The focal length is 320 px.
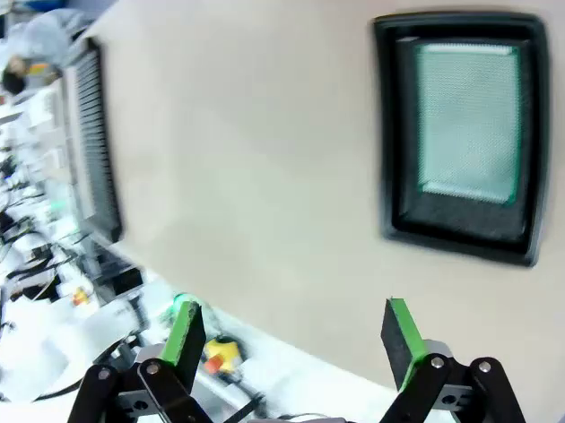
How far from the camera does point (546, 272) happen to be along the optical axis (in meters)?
0.203

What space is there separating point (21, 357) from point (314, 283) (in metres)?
0.840

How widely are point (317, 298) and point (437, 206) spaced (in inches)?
7.67

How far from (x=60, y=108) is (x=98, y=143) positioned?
114.7cm

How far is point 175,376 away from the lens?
0.088m

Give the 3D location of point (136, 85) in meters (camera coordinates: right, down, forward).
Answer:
(-0.263, -0.229, 0.512)

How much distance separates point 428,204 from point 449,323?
0.413 ft

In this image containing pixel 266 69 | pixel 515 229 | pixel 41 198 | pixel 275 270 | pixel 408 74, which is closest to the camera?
pixel 515 229

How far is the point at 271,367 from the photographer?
0.737 meters

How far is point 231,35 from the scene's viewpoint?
349 mm

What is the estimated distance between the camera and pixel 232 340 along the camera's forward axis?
31.91 inches

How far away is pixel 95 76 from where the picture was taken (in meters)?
0.579

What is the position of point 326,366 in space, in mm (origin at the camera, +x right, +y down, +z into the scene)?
(91, 317, 602)

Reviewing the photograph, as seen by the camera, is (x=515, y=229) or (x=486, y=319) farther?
(x=486, y=319)

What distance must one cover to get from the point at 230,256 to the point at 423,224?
0.294 metres

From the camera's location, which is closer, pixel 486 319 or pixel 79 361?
pixel 486 319

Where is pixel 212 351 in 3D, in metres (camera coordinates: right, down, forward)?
(-0.180, 0.362, 0.766)

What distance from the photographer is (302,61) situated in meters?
0.302

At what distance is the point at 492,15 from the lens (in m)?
0.162

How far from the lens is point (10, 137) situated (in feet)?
8.807

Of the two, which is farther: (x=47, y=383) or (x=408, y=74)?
(x=47, y=383)

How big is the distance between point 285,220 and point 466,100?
23.8 centimetres

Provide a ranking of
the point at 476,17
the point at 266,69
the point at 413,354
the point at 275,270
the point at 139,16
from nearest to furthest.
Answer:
the point at 413,354
the point at 476,17
the point at 266,69
the point at 275,270
the point at 139,16
